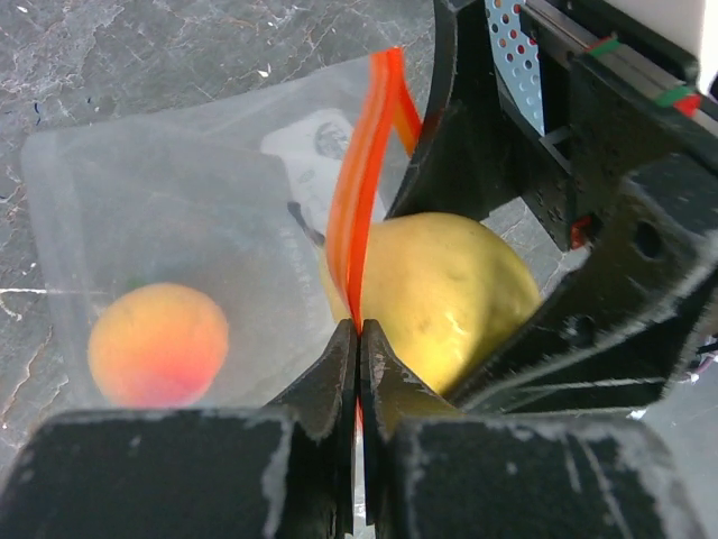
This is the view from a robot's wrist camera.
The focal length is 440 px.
Operator: Of the zipper seen at column 370, row 168 and the zip-top bag seen at column 146, row 202, which sits deeper in the scene?
Robot: The zip-top bag.
Operator: The spot at pixel column 282, row 304 and the spot at pixel column 420, row 277: which one is nearer to the camera?
Robot: The spot at pixel column 420, row 277.
Operator: Find out if the spot at pixel column 217, row 149 is farther than 6 inches from the camera
Robot: Yep.
Operator: Quick one: depth of the spot at pixel column 346, row 358, in inches? Round it. Write numbers in words.
Robot: Four inches.
Operator: Quick one: depth of the spot at pixel column 406, row 362, in inches? Round it. Write numbers in words.
Robot: Six inches.
